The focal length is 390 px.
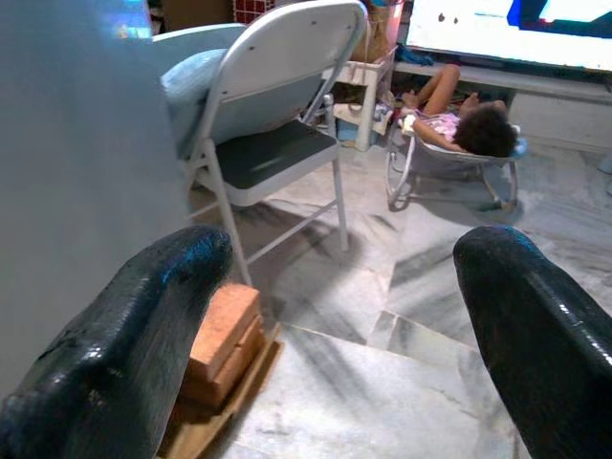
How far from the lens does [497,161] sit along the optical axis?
1179 millimetres

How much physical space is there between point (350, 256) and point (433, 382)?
1.444ft

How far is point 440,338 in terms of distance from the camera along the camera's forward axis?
980 mm

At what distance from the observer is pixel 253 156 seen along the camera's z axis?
3.023 ft

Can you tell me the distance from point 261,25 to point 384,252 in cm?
78.2

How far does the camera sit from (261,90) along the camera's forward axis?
0.79 meters

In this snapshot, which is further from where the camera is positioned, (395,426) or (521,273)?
(395,426)

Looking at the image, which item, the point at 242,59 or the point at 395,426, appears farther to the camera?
the point at 395,426

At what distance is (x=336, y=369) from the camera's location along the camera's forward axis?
90.5 cm

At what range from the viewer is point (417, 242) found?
4.155 ft

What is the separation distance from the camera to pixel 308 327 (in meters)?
0.99

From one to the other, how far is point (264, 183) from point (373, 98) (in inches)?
38.10

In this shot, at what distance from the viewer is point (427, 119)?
145.6cm

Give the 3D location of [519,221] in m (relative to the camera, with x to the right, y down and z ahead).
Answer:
(0.757, -0.018, 1.373)

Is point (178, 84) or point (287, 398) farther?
point (287, 398)

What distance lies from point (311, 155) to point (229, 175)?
218mm

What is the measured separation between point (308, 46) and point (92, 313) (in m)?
0.82

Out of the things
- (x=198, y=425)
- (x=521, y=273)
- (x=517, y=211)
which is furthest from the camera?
(x=517, y=211)

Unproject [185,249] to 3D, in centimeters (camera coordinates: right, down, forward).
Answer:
(-2.5, 0.5, 7.9)

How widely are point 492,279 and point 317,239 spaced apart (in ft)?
3.86

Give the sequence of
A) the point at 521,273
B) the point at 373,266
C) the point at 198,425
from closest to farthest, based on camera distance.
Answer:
1. the point at 521,273
2. the point at 198,425
3. the point at 373,266

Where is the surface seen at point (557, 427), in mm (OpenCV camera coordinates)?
(43, 35, 67)

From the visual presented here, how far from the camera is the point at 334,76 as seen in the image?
0.98m
